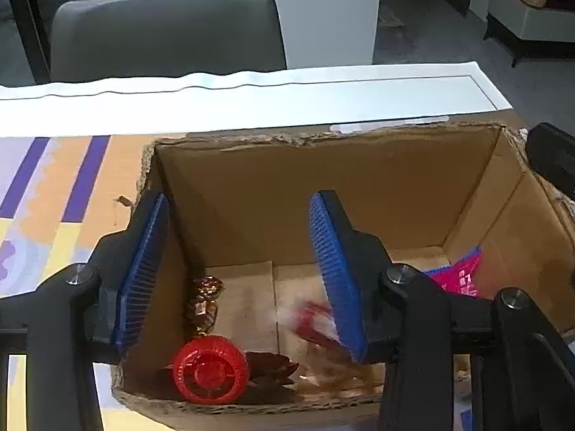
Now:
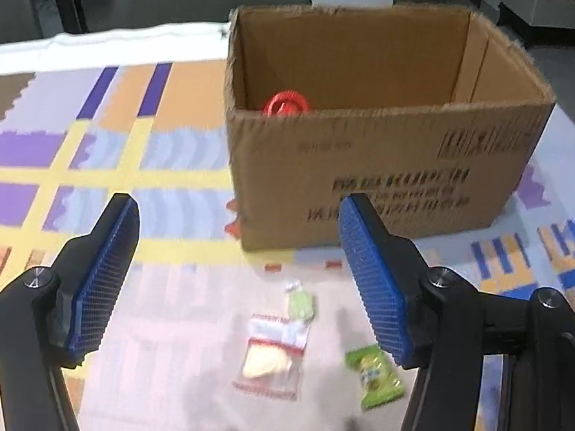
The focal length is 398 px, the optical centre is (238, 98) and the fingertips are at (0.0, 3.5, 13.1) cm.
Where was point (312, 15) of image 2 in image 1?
[269, 145]
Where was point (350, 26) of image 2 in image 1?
[328, 157]
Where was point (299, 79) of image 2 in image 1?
[251, 218]
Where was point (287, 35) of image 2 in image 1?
[232, 170]
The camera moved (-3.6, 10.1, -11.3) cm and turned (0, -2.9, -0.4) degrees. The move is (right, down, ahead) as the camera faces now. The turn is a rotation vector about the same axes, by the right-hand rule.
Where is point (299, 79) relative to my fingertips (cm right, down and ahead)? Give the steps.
Match in image 1: (251, 218)
Lens distortion: small
With the camera's turn undone = (251, 218) rotated by (0, 2.9, 0.4) degrees = (270, 219)
Shift in y = 219 − 79 = 140 px
Pixels from centre = 219 − 98 = 121 px
Depth = (focal length × move down − pixels from centre × move ahead) / shift = (398 × 10.1 − 121 × (-11.3)) / 140 = (4019.8 − (-1367.3)) / 140 = 5387.1 / 140 = 38.5 cm
Right of the camera = (x − centre x) × depth / focal length = (299 − 238) × 38.5 / 398 = 5.9 cm
Down from the camera = (y − centre y) × depth / focal length = (79 − 98) × 38.5 / 398 = -1.8 cm
Offset = (right, down, depth) − fingertips = (5.9, -1.8, 38.5) − (0.0, 3.5, 13.1) = (5.9, -5.3, 25.4) cm
Between the fingers? no
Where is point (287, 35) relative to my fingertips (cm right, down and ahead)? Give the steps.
Match in image 1: (232, 170)
Lens distortion: small
With the camera's turn undone = (232, 170) rotated by (0, 2.9, 0.4) degrees = (252, 170)
Shift in y = 170 − 35 = 135 px
Pixels from centre = 170 − 98 = 72 px
Depth = (focal length × move down − pixels from centre × move ahead) / shift = (398 × 10.1 − 72 × (-11.3)) / 135 = (4019.8 − (-813.6)) / 135 = 4833.4 / 135 = 35.8 cm
Right of the camera ≈ 4.5 cm
Down from the camera ≈ -5.8 cm
Offset = (right, down, depth) − fingertips = (4.5, -5.8, 35.8) − (0.0, 3.5, 13.1) = (4.5, -9.3, 22.7) cm
Between the fingers? no
